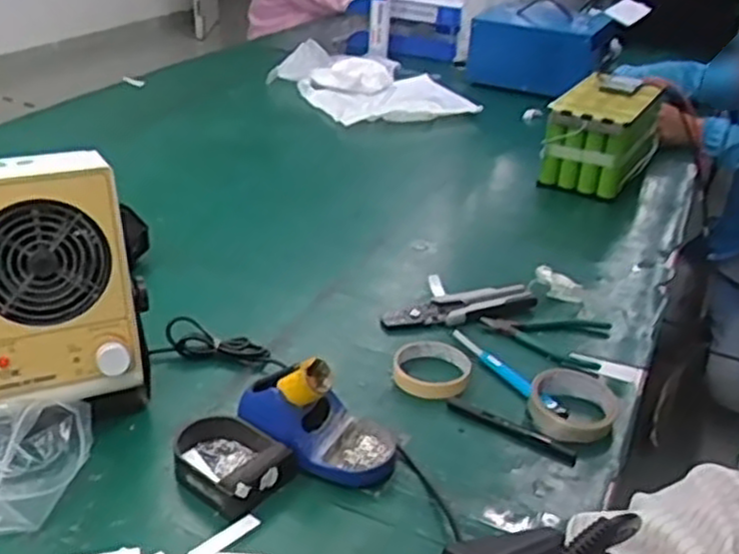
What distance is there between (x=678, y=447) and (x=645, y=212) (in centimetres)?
74.4

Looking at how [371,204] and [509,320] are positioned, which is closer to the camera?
[509,320]

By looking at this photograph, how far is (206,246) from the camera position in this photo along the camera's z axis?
3.501 ft

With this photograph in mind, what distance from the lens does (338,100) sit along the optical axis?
1614 millimetres

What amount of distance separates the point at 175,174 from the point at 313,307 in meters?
0.420

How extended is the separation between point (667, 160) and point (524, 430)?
2.890ft

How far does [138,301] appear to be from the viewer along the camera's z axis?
73.3 centimetres

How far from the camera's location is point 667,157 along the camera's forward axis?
146.7 centimetres

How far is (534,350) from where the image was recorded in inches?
34.85

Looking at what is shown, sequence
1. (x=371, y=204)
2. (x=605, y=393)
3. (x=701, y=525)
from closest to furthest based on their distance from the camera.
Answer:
1. (x=701, y=525)
2. (x=605, y=393)
3. (x=371, y=204)

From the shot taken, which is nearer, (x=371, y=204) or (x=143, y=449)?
(x=143, y=449)

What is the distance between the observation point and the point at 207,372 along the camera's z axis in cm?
82.6

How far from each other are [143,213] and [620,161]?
2.490 feet

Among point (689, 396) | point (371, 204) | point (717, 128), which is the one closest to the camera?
point (371, 204)

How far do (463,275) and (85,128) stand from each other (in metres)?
0.706

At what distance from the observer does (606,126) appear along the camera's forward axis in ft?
4.111

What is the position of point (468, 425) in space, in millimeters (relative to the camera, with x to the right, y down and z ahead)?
(98, 147, 768)

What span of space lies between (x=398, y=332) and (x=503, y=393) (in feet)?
0.494

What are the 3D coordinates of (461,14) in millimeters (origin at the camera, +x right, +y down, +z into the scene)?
(232, -659, 1952)

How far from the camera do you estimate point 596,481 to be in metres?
0.706

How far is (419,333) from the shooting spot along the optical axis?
2.956ft

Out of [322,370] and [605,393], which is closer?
[322,370]

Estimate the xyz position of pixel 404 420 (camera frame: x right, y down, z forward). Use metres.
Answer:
(0.035, 0.143, 0.771)
